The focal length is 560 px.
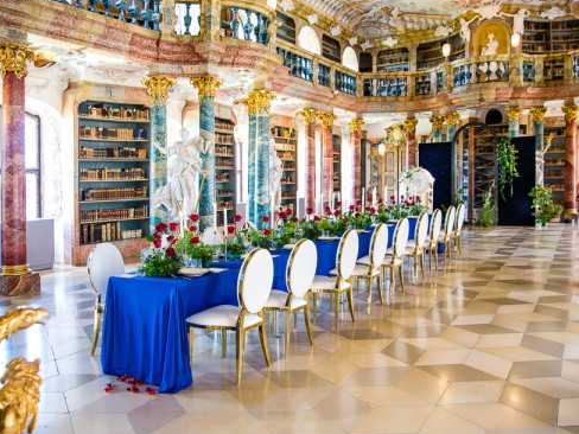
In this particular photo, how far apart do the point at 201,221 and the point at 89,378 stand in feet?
20.2

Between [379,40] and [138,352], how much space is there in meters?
17.3

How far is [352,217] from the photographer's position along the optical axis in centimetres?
866

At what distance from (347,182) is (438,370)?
1595 centimetres

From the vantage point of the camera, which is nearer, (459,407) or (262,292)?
(459,407)

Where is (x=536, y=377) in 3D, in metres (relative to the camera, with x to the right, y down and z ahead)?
(1.87, 1.22, 4.27)

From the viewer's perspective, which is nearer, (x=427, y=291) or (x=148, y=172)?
(x=427, y=291)

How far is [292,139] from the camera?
695 inches

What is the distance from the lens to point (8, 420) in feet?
5.02

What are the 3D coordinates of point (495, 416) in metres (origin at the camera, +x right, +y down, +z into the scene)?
(1.30, 1.26, 3.57)

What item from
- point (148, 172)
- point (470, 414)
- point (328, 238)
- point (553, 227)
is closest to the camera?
point (470, 414)

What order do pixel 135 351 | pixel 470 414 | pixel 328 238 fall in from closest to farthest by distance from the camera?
pixel 470 414 < pixel 135 351 < pixel 328 238

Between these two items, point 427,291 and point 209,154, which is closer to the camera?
point 427,291

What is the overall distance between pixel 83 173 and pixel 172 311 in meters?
7.49

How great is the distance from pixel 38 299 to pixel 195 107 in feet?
21.9

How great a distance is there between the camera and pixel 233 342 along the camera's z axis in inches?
213

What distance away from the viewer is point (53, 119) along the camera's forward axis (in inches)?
416

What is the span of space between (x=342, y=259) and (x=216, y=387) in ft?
6.75

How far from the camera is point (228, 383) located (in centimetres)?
426

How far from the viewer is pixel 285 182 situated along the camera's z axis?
17.1 m

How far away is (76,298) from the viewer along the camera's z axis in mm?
7442

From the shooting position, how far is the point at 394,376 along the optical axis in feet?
14.2

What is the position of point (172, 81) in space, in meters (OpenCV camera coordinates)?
(-2.07, -2.41, 9.95)
